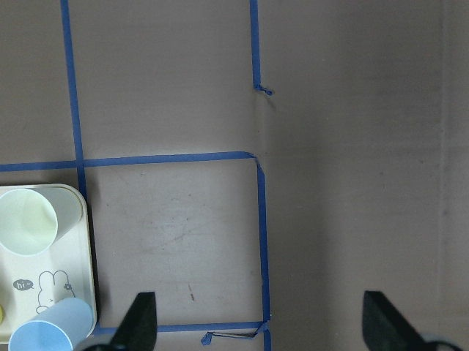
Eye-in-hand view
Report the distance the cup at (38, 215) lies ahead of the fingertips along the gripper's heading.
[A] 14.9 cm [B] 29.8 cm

[B] 29.8 cm

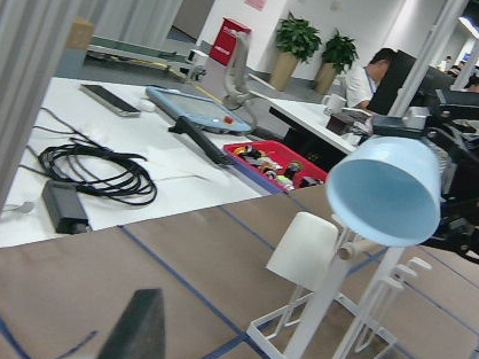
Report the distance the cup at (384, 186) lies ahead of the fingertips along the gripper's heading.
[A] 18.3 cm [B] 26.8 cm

[B] 26.8 cm

